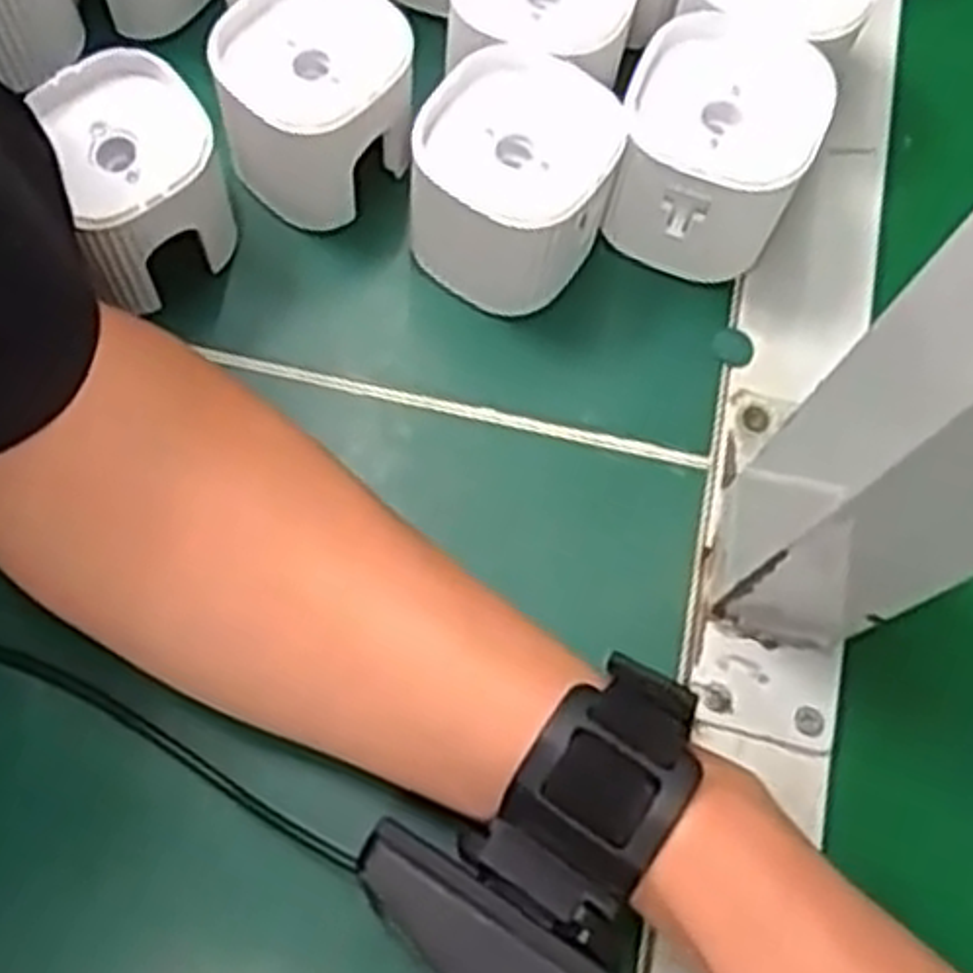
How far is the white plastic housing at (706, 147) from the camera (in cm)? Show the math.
Edges: (763, 23), (659, 272)
True size ≈ 8.2 cm
Size in the image = sqrt((763 - 659)^2 + (272 - 23)^2) = 270 px
Focal length ≈ 1260 px
Distance = focal length * true size / size in the image = 1260 * 8.2 / 270 = 38.3 cm
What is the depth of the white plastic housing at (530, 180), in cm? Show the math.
Edges: (517, 47), (517, 317)
True size ≈ 8.2 cm
Size in the image = 317 - 47 = 270 px
Distance = focal length * true size / size in the image = 1260 * 8.2 / 270 = 38.3 cm
